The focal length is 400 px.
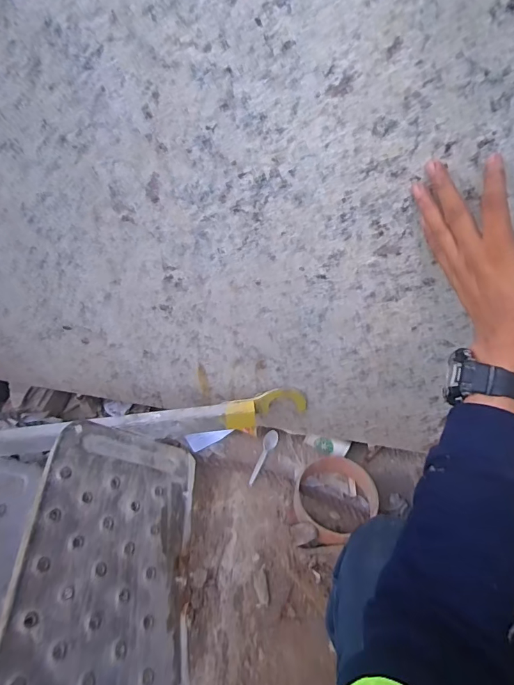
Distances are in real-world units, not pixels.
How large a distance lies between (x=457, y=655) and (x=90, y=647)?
17.44 inches

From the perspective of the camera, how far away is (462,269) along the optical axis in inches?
14.94

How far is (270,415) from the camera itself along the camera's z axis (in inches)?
31.90

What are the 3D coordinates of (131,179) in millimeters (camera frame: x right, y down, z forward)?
(-144, -186, 441)

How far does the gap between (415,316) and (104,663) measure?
0.586 metres

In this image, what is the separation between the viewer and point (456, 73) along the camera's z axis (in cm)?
31.4

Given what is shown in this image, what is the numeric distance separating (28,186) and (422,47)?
17.76 inches

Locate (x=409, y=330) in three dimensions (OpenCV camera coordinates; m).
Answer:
(0.212, -0.018, 0.556)

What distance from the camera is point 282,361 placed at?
2.186ft

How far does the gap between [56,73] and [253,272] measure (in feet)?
0.973

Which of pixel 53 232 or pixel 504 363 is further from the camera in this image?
pixel 53 232

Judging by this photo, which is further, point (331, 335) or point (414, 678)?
point (331, 335)

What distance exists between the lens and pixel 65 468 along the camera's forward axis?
0.606m

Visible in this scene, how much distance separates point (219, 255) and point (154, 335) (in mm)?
225

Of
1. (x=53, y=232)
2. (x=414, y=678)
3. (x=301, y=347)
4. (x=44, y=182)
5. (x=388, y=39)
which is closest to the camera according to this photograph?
(x=414, y=678)

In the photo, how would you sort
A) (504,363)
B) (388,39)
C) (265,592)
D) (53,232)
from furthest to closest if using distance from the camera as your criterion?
(265,592)
(53,232)
(504,363)
(388,39)

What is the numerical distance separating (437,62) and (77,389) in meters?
0.847

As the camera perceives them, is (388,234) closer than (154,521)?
Yes

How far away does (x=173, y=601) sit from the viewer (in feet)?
2.020

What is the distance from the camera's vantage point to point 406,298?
51.1 centimetres

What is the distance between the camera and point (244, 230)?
472 millimetres

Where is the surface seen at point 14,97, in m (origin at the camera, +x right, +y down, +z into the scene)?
(-0.250, -0.252, 0.391)

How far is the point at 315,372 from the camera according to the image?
2.216ft
